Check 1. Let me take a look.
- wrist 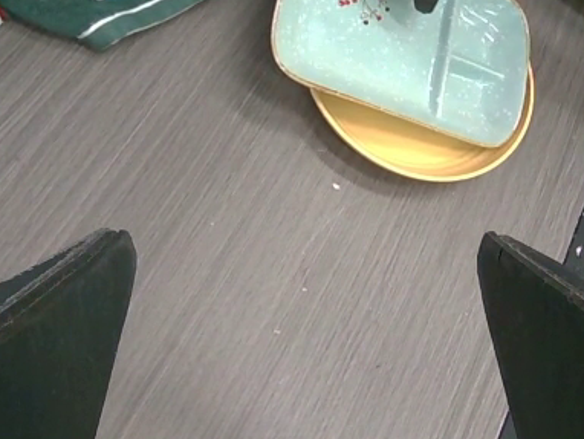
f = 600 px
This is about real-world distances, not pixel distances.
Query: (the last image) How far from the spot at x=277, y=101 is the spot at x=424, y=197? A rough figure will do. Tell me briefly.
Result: Around 0.14 meters, point to point.
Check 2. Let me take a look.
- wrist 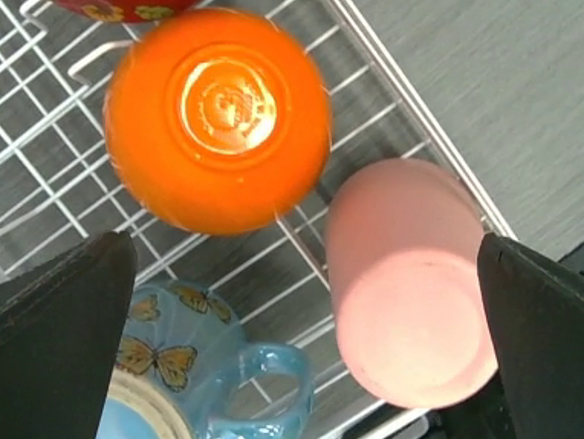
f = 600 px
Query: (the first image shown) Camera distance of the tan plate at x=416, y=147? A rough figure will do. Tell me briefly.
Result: Around 0.46 meters.
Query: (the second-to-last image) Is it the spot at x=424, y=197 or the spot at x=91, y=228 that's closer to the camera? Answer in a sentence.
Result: The nearer one is the spot at x=91, y=228.
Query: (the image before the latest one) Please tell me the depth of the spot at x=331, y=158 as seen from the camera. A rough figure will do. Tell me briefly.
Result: 0.45 meters, roughly.
